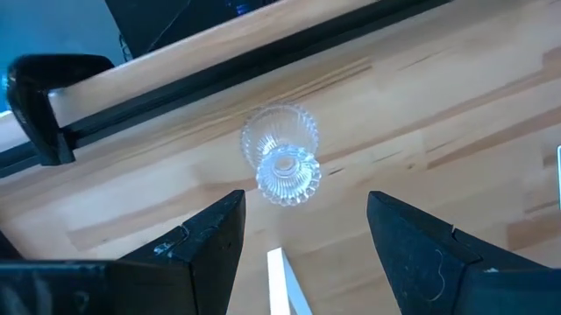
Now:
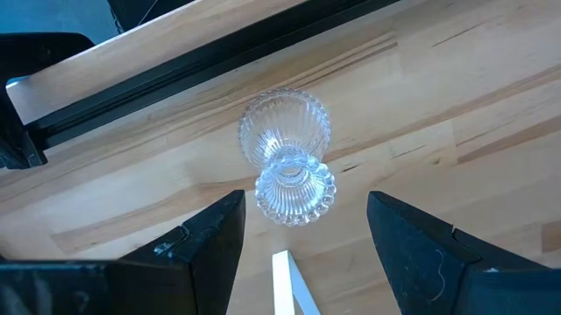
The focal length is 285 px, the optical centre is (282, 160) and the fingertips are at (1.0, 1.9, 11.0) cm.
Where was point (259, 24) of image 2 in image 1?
[262, 48]
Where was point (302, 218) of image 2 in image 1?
[294, 199]
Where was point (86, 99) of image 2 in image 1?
[113, 107]
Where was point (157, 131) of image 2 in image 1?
[170, 136]
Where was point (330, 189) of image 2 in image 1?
[317, 174]
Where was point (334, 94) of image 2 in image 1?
[321, 108]
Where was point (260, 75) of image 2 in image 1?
[260, 90]
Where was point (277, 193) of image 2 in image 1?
[273, 181]
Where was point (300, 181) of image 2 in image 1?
[292, 173]
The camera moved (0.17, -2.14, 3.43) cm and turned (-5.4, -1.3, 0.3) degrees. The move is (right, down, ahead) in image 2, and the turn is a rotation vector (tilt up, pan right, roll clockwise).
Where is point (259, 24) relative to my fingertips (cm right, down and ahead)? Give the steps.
Same point in image 1: (262, 48)
Lens distortion: small
Corrected for the turn = (262, 48) rotated by (5.4, 1.3, -0.3) degrees = (267, 16)
Shift in x = 267 − 259 = 8 px, too small to triangulate
Depth by eye ≈ 16.8 cm
Right of the camera = (x − centre x) × depth ÷ focal length = (259 − 282) × 16.8 ÷ 285 = -1.4 cm
Down from the camera = (y − centre y) × depth ÷ focal length = (24 − 160) × 16.8 ÷ 285 = -8.0 cm
From the fingertips = (right, down, depth) − fingertips = (-1.4, -8.0, 16.8) − (1.0, 1.9, 11.0) = (-2.4, -9.9, 5.8) cm
Between the fingers? no
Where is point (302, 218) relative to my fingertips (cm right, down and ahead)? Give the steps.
Same point in image 1: (294, 199)
Lens distortion: small
Corrected for the turn = (294, 199) rotated by (5.4, 1.3, -0.3) degrees = (300, 172)
Shift in y = 172 − 218 = -46 px
Pixels from centre = 172 − 160 = 12 px
Depth = (focal length × move down − pixels from centre × move ahead) ÷ shift = (285 × (-2.14) − 12 × 3.43) ÷ (-46) = (-609.9 − 41.16) ÷ (-46) = -651.06 ÷ (-46) = 14.2 cm
Right of the camera = (x − centre x) × depth ÷ focal length = (302 − 282) × 14.2 ÷ 285 = 1.0 cm
Down from the camera = (y − centre y) × depth ÷ focal length = (218 − 160) × 14.2 ÷ 285 = 2.9 cm
From the fingertips = (right, down, depth) − fingertips = (1.0, 2.9, 14.2) − (1.0, 1.9, 11.0) = (0.0, 1.0, 3.2) cm
Between the fingers? no
